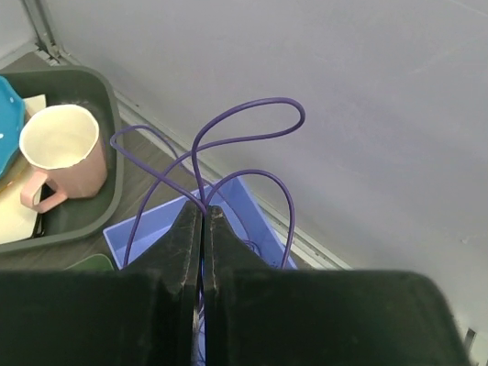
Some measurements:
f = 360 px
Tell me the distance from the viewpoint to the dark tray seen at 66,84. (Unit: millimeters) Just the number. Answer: 512
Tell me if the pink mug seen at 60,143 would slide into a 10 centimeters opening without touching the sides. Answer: yes
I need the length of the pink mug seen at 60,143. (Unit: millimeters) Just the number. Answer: 116
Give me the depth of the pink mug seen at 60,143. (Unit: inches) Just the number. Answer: 16
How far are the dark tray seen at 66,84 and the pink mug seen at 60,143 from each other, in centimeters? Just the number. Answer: 15
